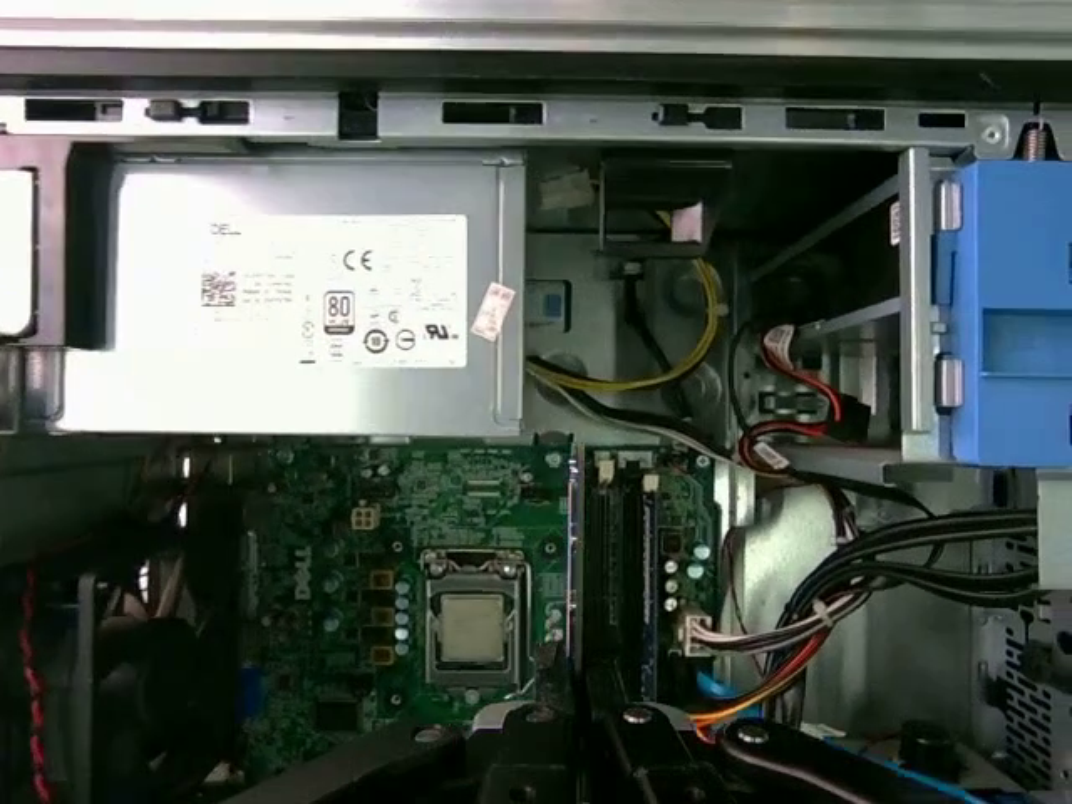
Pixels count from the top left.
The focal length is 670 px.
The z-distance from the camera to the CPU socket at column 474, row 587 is 31.9 cm.
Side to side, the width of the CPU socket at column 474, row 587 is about 4.8 cm.
